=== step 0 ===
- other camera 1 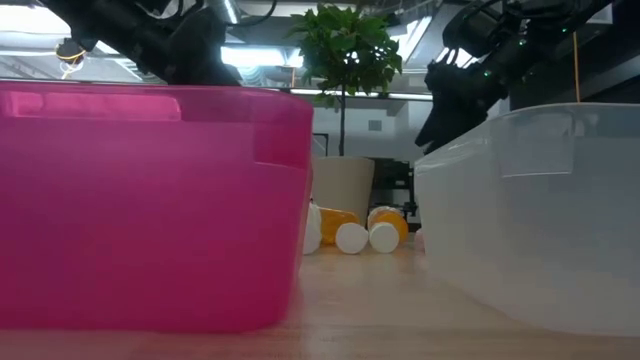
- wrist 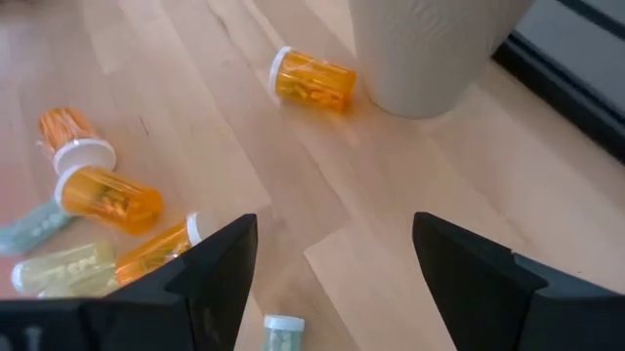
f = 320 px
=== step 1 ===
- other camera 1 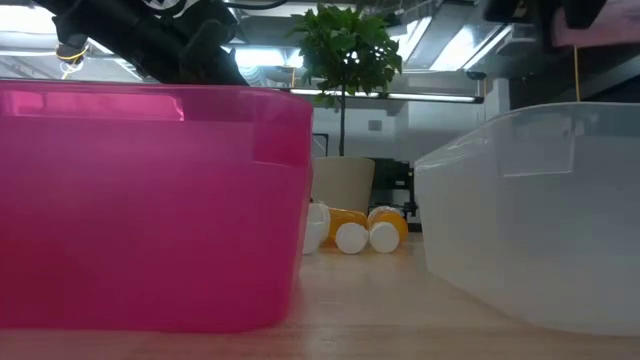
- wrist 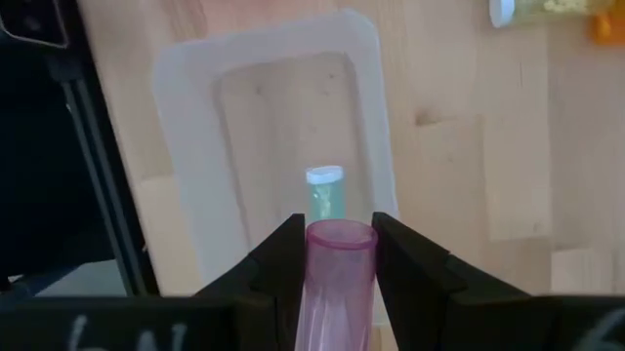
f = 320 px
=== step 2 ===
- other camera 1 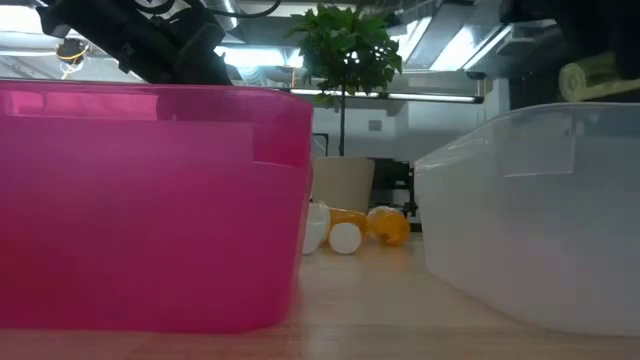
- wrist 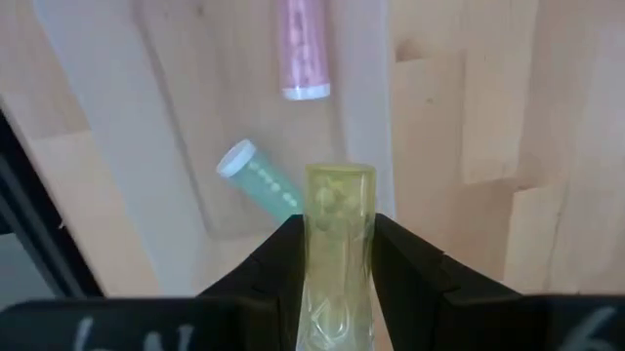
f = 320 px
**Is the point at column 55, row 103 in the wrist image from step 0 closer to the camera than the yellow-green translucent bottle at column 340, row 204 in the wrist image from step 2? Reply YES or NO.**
NO.

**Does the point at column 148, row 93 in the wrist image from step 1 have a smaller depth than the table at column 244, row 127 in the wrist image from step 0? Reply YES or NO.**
YES.

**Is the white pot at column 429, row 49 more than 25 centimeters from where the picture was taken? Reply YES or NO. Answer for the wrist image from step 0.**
NO.

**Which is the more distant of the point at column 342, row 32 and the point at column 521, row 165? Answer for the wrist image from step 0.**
point at column 342, row 32

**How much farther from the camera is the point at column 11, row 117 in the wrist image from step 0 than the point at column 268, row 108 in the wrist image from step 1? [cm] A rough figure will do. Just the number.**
11

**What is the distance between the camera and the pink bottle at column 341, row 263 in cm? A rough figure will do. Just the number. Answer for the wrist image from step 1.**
11

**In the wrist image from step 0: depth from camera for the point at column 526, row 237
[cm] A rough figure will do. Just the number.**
22

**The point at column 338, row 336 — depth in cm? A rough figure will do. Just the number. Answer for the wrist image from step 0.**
21

